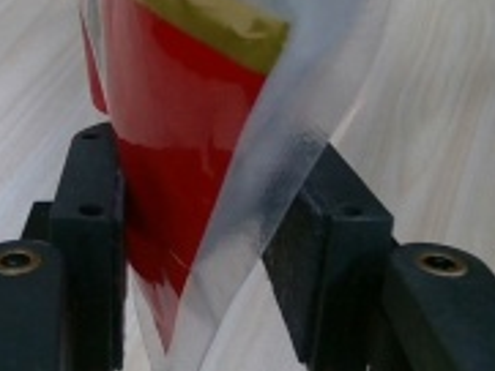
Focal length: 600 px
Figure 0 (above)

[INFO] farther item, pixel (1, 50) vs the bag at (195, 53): Pixel (1, 50).
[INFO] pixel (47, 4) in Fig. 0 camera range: 284 mm.
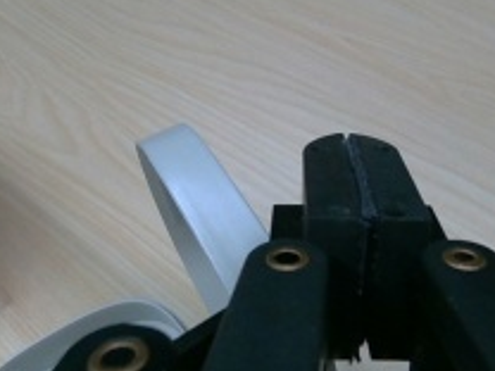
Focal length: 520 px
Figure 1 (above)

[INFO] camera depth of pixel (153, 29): 412 mm.
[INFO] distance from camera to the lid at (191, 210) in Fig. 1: 88 mm.
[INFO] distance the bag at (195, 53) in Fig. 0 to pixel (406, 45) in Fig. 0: 282 mm.
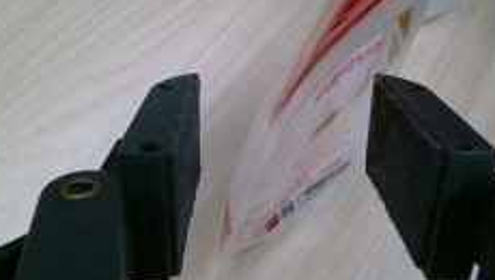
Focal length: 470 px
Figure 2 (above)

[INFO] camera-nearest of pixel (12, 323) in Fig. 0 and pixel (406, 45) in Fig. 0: Pixel (12, 323) in Fig. 0.
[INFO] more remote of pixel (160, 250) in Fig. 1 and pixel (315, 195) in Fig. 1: Pixel (160, 250) in Fig. 1.
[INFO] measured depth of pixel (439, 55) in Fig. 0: 332 mm.
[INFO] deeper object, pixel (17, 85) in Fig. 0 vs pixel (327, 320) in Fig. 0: Pixel (17, 85) in Fig. 0.
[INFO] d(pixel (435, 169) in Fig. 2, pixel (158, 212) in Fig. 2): 49 mm.
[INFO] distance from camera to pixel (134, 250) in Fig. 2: 84 mm.
